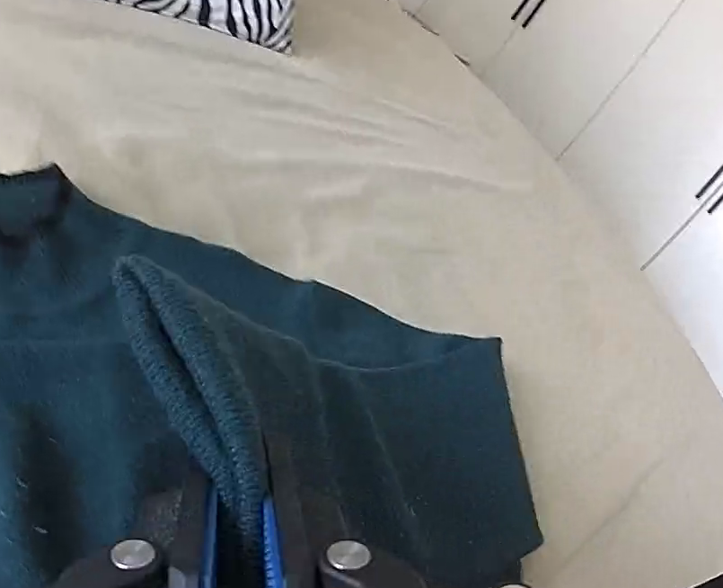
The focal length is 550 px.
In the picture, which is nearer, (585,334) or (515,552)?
(515,552)

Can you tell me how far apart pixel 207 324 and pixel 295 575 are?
0.06 m

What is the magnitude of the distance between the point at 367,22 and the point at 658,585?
1.07 meters

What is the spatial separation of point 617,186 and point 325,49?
1.23m

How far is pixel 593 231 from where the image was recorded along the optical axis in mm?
920

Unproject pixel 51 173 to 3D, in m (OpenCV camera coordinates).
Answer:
(-0.163, -0.067, 0.256)

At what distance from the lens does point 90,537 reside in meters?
0.17

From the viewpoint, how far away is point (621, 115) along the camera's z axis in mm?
1583

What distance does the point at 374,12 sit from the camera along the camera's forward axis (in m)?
1.18

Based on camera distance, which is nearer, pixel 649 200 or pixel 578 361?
pixel 578 361

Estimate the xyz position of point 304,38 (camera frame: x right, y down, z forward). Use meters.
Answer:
(-0.069, -0.375, 0.746)

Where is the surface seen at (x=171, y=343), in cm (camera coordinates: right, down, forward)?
(-4.2, 1.1, 11.7)

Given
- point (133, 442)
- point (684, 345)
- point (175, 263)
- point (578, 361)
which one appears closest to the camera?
point (133, 442)

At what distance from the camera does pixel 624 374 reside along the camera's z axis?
0.60m

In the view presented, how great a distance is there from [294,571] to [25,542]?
0.445ft

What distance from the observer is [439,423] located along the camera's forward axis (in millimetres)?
319

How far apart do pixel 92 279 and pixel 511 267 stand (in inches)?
17.74

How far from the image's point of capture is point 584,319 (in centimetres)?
62.8

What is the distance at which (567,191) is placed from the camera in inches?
39.34

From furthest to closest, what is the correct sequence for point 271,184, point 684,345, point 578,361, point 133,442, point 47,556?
point 684,345 > point 578,361 > point 271,184 > point 133,442 > point 47,556

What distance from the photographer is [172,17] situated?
0.56 metres

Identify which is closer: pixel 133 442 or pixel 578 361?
pixel 133 442

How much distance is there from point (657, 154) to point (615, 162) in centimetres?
15.3
